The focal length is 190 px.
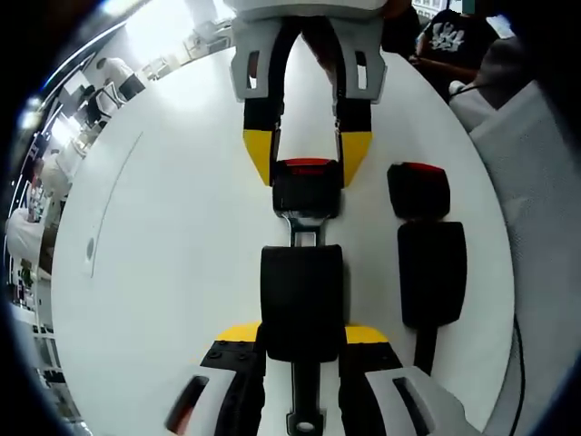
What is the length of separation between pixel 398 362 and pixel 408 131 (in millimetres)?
213

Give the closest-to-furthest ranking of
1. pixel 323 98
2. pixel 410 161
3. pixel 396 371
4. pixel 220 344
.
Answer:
pixel 396 371 → pixel 220 344 → pixel 410 161 → pixel 323 98

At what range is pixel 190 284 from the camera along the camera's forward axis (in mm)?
138

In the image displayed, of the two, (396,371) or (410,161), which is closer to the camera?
(396,371)

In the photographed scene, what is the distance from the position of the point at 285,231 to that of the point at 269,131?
0.073 meters

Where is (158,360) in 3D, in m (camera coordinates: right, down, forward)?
(-0.135, 0.125, 0.116)

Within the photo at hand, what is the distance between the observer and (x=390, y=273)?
0.416 feet

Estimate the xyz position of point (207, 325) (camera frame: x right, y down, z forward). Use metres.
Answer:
(-0.072, 0.075, 0.127)

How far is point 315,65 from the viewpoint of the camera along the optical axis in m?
0.228

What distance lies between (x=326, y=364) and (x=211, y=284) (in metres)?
0.105

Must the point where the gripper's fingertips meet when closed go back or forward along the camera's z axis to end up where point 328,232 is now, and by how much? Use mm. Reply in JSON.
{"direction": "forward", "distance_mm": 26}

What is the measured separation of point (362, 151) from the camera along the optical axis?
11.5cm

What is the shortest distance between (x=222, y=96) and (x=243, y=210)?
20.5 centimetres

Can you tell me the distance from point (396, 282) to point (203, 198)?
0.177 m

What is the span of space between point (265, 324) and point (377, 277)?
8.3 centimetres

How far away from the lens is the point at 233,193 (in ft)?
0.525

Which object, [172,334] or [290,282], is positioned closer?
[290,282]

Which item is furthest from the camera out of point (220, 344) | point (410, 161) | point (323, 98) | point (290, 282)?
point (323, 98)

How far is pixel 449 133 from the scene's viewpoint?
0.165m

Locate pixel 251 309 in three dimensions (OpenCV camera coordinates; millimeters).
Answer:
(-34, 57, 129)

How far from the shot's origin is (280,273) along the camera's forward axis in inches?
3.99

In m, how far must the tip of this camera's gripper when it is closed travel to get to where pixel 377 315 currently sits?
0.052

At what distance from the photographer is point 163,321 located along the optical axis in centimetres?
12.9

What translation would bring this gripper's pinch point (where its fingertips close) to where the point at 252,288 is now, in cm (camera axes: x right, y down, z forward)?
(-3.7, -1.6, 1.8)

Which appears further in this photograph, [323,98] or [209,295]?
[323,98]

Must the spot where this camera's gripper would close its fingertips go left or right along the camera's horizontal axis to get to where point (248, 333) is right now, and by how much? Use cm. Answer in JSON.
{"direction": "left", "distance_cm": 2.9}

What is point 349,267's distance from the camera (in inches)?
5.18
